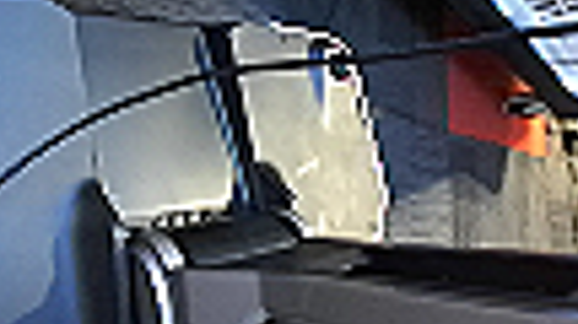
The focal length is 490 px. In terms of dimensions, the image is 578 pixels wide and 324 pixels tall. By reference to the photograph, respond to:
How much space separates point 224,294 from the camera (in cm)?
35.2

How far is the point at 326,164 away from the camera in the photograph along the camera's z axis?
2.196 ft

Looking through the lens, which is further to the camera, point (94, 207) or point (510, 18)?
point (510, 18)

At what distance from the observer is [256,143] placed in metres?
0.589

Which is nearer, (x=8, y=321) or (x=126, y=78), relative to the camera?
(x=8, y=321)

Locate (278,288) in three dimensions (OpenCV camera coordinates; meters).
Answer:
(-0.007, 0.083, 0.318)

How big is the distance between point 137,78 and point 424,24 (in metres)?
1.054

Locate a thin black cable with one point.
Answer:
[191,78]

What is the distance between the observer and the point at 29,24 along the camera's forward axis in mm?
444

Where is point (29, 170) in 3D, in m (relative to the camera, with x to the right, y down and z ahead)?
(-0.229, 0.007, 0.414)

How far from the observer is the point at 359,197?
2.289ft

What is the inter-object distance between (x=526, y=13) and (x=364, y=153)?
744mm

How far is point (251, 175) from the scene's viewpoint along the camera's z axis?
0.587 meters

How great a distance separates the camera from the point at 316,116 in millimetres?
681

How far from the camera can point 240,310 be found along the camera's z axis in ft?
1.123

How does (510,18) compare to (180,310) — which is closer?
(180,310)

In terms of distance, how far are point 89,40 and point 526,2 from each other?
104.5 cm

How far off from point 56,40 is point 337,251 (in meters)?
0.334
